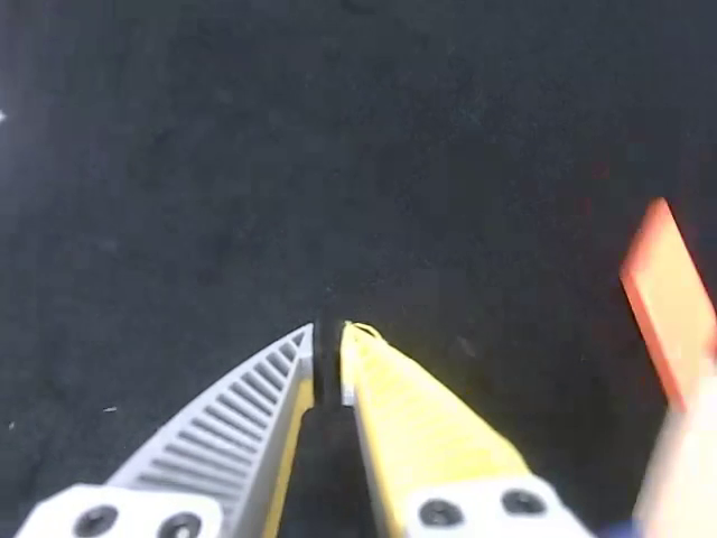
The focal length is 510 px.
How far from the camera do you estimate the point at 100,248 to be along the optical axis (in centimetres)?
16.7

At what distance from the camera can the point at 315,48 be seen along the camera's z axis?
0.20 m

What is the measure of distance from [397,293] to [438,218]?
0.110 ft

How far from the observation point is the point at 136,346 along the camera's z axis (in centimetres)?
16.1

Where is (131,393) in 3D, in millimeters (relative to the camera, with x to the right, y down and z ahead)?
(-66, 40, 157)

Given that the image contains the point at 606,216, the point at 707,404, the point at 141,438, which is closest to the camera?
the point at 141,438

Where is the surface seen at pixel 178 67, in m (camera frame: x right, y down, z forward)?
(-0.063, -0.072, 0.191)

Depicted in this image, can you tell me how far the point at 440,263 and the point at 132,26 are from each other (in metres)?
0.15

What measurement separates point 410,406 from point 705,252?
6.47 inches

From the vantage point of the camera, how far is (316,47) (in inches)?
7.96

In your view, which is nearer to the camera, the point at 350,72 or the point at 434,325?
the point at 434,325

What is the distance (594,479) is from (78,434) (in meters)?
0.16

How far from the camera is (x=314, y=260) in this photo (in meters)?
0.18

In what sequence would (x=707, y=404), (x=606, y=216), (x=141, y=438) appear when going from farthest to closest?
(x=606, y=216)
(x=707, y=404)
(x=141, y=438)

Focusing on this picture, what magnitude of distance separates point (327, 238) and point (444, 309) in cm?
4.8

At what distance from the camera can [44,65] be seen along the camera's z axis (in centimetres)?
18.3

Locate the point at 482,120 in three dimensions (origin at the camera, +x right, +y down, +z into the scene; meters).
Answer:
(0.054, -0.057, 0.204)

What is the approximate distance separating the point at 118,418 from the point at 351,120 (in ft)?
0.43

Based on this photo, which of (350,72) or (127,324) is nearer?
(127,324)

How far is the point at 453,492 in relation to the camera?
74 millimetres

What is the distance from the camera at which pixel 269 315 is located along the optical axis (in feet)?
0.56

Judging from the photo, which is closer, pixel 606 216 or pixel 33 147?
pixel 33 147

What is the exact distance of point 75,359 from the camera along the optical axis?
0.16 metres
